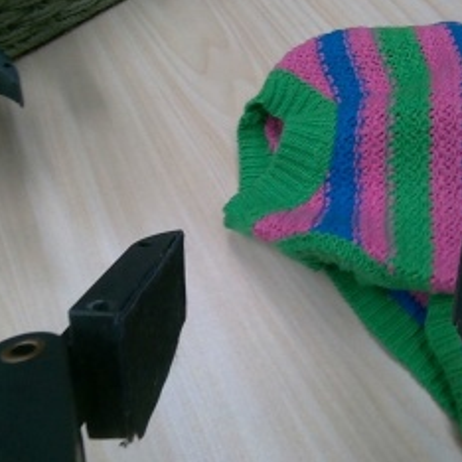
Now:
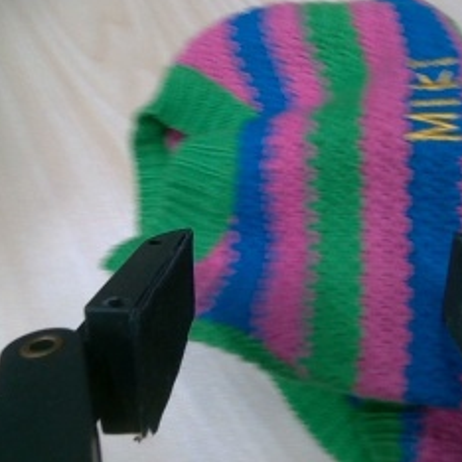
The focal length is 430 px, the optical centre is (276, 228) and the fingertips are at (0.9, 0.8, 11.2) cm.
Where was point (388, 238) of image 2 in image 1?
[449, 182]
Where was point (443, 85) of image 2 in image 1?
out of view
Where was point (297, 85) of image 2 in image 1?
[370, 84]
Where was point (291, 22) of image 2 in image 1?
[367, 39]
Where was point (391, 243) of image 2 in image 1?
[452, 186]
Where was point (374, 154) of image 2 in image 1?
[439, 121]
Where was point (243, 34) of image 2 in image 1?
[329, 48]
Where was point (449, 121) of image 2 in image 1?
out of view
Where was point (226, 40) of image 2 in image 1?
[314, 52]
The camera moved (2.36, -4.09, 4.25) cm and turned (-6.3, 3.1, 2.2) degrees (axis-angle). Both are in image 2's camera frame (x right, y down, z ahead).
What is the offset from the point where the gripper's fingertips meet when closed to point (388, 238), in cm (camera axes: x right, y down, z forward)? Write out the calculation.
Same point in image 1: (449, 182)
Lens distortion: small
Without the rotation = (449, 182) rotated by (6.3, -3.1, -2.2) degrees = (423, 129)
Shift in y = 129 − 238 = -109 px
Pixels from centre = 129 − 228 = -99 px
Depth = (focal length × move down − pixels from centre × move ahead) / shift = (430 × (-4.09) − (-99) × 4.25) / (-109) = (-1758.7 − (-420.75)) / (-109) = -1337.95 / (-109) = 12.3 cm
Right of the camera = (x − centre x) × depth / focal length = (388 − 276) × 12.3 / 430 = 3.2 cm
Down from the camera = (y − centre y) × depth / focal length = (238 − 228) × 12.3 / 430 = 0.3 cm
Offset = (right, down, depth) − fingertips = (3.2, 0.3, 12.3) − (0.9, 0.8, 11.2) = (2.3, -0.5, 1.1) cm
Between the fingers? maybe
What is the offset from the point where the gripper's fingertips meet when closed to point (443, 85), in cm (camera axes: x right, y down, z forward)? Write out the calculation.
Same point in image 1: out of view, so can't triangulate
Estimated depth ≈ 13.3 cm
Right of the camera = (x − centre x) × depth / focal length = (443 − 276) × 13.3 / 430 = 5.2 cm
Down from the camera = (y − centre y) × depth / focal length = (85 − 228) × 13.3 / 430 = -4.4 cm
Offset = (right, down, depth) − fingertips = (5.2, -4.4, 13.3) − (0.9, 0.8, 11.2) = (4.3, -5.2, 2.1) cm
Between the fingers? no
